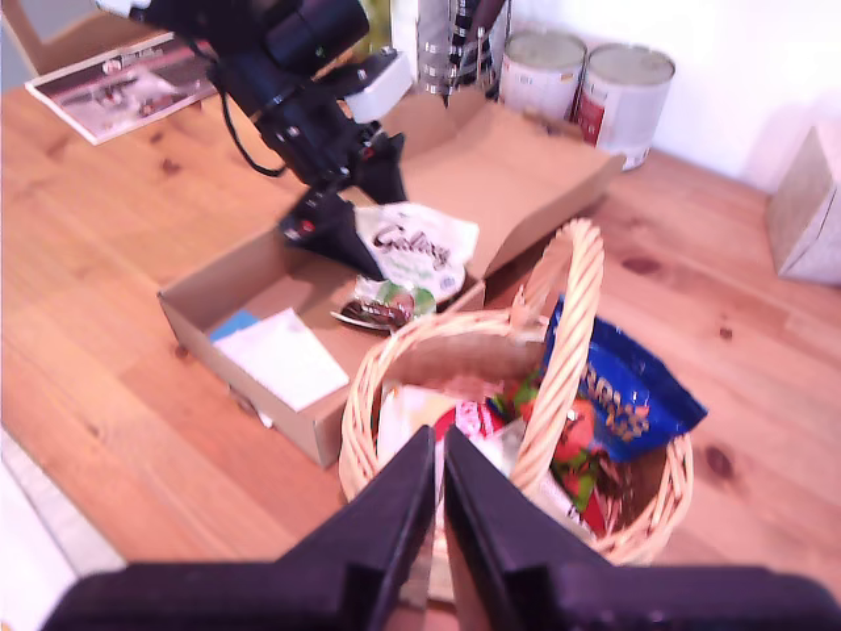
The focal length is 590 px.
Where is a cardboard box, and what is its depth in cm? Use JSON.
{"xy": [804, 210], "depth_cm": 60.7}
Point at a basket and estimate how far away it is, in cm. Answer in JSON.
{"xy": [454, 338], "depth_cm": 42.9}
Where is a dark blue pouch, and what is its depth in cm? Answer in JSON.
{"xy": [644, 408], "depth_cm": 35.1}
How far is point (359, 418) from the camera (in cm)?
37.5
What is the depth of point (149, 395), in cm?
51.8
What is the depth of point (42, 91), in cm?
86.3
